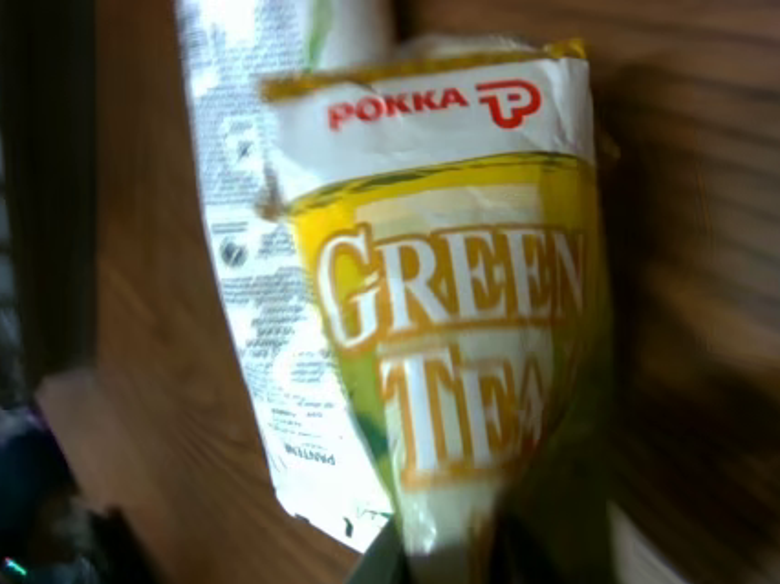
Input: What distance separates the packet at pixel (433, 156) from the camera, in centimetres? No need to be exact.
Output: 9 centimetres.
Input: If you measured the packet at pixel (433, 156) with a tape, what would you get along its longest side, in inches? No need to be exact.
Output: 3 inches.
